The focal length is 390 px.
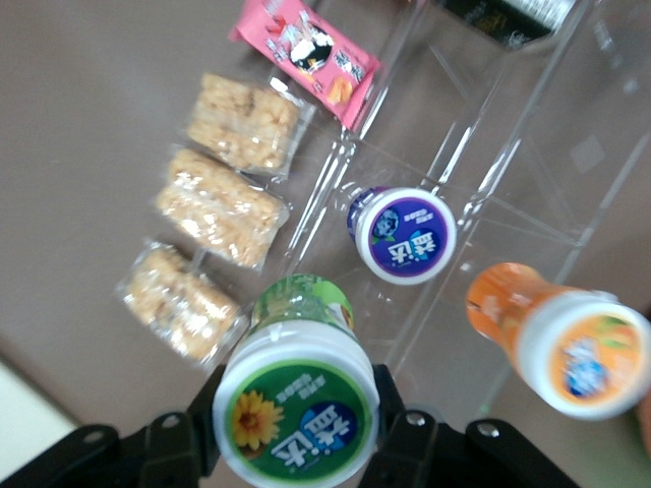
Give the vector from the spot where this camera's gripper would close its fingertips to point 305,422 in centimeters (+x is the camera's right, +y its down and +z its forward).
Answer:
(0.2, 0.2, -3.4)

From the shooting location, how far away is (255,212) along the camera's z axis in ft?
1.069

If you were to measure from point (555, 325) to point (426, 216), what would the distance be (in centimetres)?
8.2

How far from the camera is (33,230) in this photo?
0.373 metres

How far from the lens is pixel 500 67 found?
36.2cm

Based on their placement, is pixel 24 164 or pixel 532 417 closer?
pixel 24 164

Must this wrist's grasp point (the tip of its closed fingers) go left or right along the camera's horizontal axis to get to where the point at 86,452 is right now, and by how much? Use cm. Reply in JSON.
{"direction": "left", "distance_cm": 4.9}

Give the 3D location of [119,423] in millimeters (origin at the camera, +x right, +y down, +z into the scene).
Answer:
(-225, 192, 415)

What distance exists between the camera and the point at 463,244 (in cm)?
39.3

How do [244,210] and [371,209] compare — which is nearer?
[371,209]

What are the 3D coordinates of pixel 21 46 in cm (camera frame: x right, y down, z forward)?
(-27.1, -17.5, 34.3)

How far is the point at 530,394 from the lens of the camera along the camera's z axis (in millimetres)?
429

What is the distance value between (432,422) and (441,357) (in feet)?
1.085

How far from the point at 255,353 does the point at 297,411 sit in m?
0.022

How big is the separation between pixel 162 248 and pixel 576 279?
0.414 metres

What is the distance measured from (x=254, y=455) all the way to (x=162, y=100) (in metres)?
0.333

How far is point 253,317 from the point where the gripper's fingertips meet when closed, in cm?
3.9

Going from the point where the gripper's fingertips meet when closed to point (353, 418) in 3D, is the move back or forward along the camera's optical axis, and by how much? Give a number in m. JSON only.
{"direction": "back", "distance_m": 0.033}

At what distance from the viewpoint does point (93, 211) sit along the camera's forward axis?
37.3 cm

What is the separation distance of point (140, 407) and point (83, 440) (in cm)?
36.6

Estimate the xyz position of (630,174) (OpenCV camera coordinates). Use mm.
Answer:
(300, -70, 387)

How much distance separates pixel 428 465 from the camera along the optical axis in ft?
0.271

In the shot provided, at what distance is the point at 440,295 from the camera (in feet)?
1.315

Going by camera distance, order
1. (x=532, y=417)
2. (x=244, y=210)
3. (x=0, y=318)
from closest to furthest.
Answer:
(x=244, y=210) → (x=0, y=318) → (x=532, y=417)

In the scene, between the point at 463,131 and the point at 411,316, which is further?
the point at 411,316

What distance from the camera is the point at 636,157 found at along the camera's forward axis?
15.12 inches

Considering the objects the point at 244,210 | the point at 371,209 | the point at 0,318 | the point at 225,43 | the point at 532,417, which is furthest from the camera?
the point at 532,417
